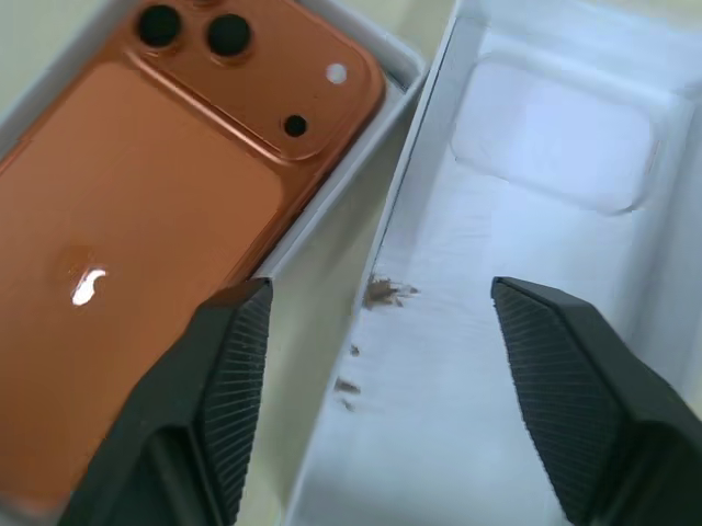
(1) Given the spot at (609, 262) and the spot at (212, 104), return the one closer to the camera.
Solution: spot at (212, 104)
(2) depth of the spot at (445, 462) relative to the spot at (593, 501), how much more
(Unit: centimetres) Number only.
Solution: 8.9
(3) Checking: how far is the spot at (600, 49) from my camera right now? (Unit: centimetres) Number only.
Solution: 18.0
